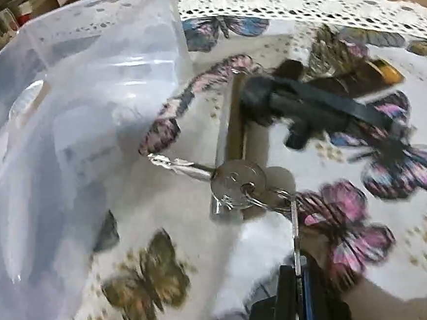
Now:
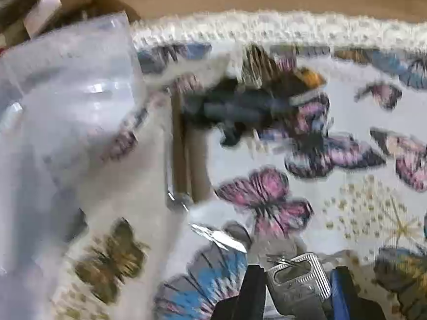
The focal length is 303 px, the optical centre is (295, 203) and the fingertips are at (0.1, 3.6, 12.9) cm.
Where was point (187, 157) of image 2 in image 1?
[245, 157]
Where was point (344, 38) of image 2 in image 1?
[419, 31]
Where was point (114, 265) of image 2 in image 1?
[151, 289]
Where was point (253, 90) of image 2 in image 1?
[324, 82]
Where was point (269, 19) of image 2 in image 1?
[336, 0]
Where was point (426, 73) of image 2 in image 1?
out of view
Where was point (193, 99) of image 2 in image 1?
[257, 86]
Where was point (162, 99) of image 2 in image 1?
[211, 81]
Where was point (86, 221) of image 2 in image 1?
[118, 232]
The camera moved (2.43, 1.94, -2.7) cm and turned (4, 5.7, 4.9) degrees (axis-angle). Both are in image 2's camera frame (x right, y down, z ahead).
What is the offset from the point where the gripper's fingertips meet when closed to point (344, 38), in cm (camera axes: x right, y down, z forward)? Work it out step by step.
Same point in image 1: (419, 31)
Lens distortion: too large to triangulate
Depth ≈ 25.3 cm
Right of the camera ≈ 4.6 cm
Down from the camera ≈ -15.5 cm
From the fingertips = (right, down, depth) - fingertips = (4.6, -15.5, 25.3) - (0.1, 3.6, 12.9) = (4.5, -19.1, 12.4) cm
Between the fingers? no
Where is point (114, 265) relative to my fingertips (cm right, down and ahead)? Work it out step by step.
Same point in image 1: (151, 289)
Lens distortion: noticeable, but triangulation still works here
With the camera's turn undone = (151, 289) rotated by (-4, -5.7, -4.9) degrees = (118, 332)
Parallax in y = 332 - 265 = 67 px
Pixels from centre = 332 - 203 = 129 px
Depth = (focal length × move down - pixels from centre × move ahead) / parallax = (303 × 1.94 - 129 × (-2.7)) / 67 = (587.82 - (-348.3)) / 67 = 936.12 / 67 = 14.0 cm
Right of the camera ≈ -9.8 cm
Down from the camera ≈ 3.4 cm
From the fingertips = (right, down, depth) - fingertips = (-9.8, 3.4, 14.0) - (0.1, 3.6, 12.9) = (-9.9, -0.2, 1.1) cm
Between the fingers? no
